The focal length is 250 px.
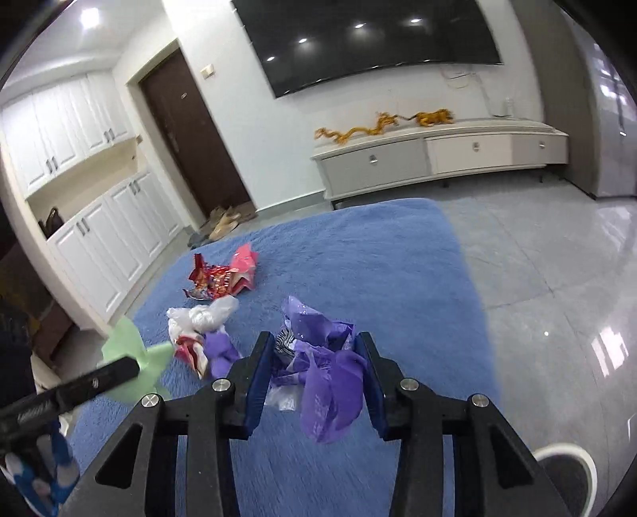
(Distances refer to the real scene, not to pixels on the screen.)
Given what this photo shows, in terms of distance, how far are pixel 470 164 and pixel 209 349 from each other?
156.1cm

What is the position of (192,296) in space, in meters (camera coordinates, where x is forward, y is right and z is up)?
(0.360, -0.197, -0.031)

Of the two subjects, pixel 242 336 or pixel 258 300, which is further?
pixel 258 300

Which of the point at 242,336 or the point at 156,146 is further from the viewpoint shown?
the point at 156,146

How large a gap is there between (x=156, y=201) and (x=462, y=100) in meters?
2.867

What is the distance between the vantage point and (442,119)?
1098 mm

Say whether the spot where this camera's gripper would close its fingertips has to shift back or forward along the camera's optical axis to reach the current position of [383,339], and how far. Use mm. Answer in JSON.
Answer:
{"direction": "forward", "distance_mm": 75}

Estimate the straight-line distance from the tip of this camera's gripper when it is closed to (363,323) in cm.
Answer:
10.7

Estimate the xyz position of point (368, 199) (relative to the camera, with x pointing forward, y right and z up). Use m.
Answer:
(1.510, 0.352, 0.509)

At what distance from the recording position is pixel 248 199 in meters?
2.423

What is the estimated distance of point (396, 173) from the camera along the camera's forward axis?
49.62 inches

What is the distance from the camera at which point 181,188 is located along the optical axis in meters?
2.333

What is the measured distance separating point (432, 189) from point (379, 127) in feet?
1.715

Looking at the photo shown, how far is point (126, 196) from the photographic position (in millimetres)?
1725

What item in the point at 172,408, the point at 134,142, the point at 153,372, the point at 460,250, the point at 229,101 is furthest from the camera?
the point at 134,142

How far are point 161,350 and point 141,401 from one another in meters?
0.114

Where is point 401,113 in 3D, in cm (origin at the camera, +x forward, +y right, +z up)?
(122.1, 54.6, 103.8)

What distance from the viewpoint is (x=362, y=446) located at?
0.464 feet

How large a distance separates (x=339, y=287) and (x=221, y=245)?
1.088 feet

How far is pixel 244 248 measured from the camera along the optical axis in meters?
0.362

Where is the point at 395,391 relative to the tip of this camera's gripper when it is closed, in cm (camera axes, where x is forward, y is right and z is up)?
(-5.8, 2.5, -0.1)

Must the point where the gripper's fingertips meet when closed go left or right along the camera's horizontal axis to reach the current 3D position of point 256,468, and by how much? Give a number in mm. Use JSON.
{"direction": "left", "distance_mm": 48}

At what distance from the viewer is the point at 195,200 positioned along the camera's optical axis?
252.7 cm

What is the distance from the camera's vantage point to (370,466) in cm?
12.7

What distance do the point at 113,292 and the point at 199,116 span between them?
6.055 ft

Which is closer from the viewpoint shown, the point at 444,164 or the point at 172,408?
the point at 172,408

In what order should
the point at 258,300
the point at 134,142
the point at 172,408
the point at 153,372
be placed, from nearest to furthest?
the point at 172,408 < the point at 153,372 < the point at 258,300 < the point at 134,142
